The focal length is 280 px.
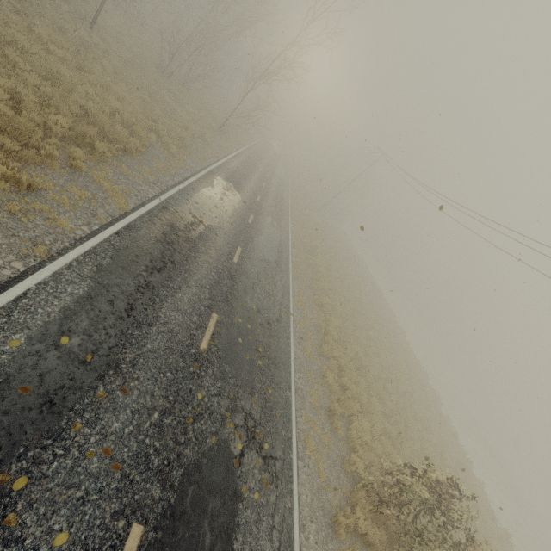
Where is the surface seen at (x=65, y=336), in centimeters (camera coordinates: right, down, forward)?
(-372, 108, 489)

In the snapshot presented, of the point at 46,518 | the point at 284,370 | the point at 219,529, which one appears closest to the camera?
the point at 46,518

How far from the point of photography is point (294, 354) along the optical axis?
10.9m

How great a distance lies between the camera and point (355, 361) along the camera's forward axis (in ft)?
49.6

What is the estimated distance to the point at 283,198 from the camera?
28500 millimetres

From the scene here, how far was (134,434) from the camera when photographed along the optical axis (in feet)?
15.4

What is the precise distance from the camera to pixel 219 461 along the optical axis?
5555 mm

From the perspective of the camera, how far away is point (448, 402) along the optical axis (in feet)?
101

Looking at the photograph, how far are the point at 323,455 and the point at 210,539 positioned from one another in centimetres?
483

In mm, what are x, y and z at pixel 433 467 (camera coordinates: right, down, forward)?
(4928, 6002, 8594)

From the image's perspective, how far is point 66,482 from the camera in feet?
12.2

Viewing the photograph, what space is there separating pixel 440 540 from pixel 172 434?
27.0ft

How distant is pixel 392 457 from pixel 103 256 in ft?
40.8

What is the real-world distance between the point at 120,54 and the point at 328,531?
25250 mm

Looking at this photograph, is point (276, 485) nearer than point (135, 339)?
No

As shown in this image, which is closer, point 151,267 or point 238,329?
point 151,267

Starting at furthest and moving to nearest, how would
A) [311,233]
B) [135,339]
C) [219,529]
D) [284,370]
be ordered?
[311,233]
[284,370]
[135,339]
[219,529]

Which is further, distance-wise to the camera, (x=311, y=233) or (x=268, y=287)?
(x=311, y=233)

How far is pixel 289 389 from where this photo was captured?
9016mm

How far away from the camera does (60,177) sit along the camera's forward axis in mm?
7422

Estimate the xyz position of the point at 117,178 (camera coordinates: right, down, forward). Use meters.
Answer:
(-5.35, -3.28, 9.33)
